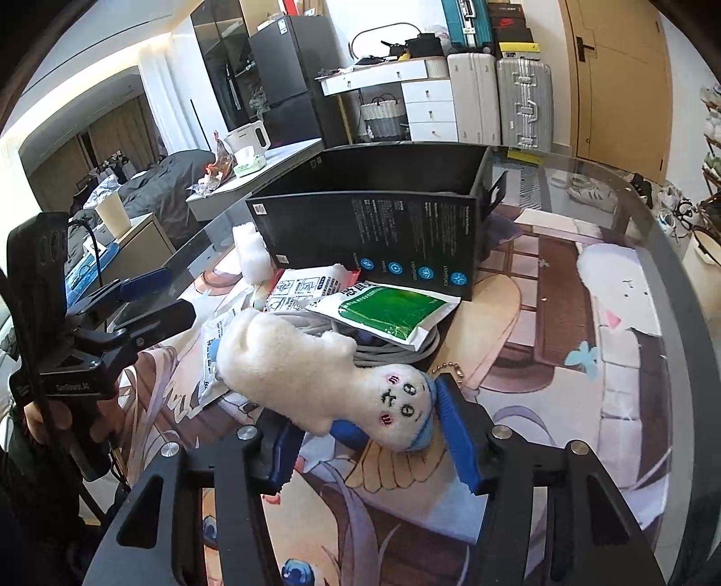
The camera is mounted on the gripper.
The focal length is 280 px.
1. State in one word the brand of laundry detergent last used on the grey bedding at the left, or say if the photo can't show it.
Unknown
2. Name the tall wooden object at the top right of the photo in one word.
Door
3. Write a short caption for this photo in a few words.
Gripper reaching for a white plush toy
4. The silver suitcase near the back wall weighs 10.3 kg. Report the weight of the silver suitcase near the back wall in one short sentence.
The silver suitcase weighs 10.3 kg.
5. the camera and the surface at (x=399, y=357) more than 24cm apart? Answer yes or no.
No
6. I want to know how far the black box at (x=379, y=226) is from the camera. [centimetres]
16.3cm
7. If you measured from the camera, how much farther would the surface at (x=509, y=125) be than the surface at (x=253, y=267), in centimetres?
107.8cm
